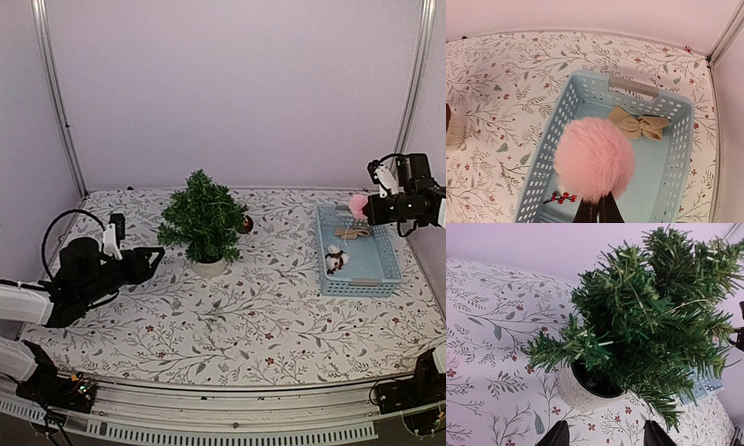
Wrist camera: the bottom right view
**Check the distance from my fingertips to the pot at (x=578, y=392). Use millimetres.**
Looks like 136 millimetres.

